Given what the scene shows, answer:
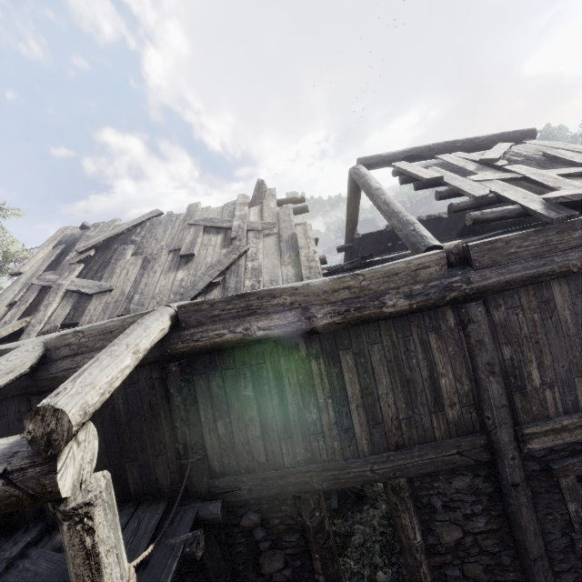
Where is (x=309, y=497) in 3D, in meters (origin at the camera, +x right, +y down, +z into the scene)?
(0.30, 3.27, 4.61)

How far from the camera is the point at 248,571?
15.7 feet

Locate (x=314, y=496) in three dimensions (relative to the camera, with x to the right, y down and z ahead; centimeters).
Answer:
(37, 328, 464)

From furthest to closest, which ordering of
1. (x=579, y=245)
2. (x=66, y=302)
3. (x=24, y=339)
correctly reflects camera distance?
(x=66, y=302) > (x=24, y=339) > (x=579, y=245)

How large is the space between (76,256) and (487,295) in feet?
30.0

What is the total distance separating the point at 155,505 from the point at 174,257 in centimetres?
488

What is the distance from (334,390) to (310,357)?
644 millimetres

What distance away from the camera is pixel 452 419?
4.55m

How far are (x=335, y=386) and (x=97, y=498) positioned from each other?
3202 mm

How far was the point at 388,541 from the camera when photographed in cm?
695

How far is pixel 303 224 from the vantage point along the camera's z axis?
7.29 m

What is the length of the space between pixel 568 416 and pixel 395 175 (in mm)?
6446

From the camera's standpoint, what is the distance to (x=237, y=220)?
7.61 metres

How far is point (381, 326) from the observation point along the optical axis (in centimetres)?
462

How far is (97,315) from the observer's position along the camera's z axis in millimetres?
5930

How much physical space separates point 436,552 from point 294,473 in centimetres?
254

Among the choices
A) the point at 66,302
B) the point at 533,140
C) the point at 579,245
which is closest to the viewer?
the point at 579,245

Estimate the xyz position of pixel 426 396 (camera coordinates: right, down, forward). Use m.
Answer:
(2.13, 1.65, 4.57)

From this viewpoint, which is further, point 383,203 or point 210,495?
point 383,203

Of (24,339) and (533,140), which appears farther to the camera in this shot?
(533,140)

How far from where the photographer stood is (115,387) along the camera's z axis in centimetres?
304

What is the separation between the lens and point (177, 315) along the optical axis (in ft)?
16.0

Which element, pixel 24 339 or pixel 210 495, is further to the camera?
pixel 24 339
